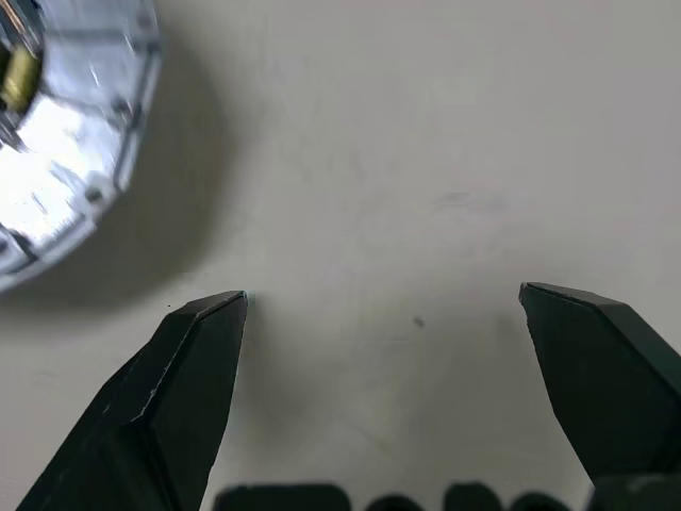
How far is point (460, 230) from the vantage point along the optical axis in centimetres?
12.7

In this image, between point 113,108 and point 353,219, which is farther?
point 353,219

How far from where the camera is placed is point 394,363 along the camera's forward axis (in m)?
0.118

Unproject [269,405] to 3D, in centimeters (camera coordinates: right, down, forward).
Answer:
(-1.7, 3.9, 10.7)

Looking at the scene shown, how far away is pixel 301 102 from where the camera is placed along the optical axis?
0.382 feet

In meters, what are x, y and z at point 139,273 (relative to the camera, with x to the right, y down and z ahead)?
(-0.047, 0.004, 0.100)

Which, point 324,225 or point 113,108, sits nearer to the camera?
point 113,108

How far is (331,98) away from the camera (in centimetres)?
11.9

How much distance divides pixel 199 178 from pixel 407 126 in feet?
0.205

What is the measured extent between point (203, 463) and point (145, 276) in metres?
0.048

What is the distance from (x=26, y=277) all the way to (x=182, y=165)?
42 mm

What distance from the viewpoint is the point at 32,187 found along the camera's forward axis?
0.278 feet

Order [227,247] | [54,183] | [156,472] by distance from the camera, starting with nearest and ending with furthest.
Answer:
[156,472] → [54,183] → [227,247]

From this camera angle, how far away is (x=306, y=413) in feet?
0.361

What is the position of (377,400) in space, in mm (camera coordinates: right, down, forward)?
(12, 40, 116)

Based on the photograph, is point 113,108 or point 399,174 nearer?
point 113,108

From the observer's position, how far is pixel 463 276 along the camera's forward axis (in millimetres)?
126

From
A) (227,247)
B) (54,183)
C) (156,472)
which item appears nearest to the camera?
(156,472)

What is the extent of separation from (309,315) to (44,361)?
0.063 meters

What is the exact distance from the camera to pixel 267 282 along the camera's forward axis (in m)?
0.111

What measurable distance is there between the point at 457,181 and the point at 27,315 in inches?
4.63

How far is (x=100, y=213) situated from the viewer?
0.093 meters

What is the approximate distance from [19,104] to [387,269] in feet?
0.312
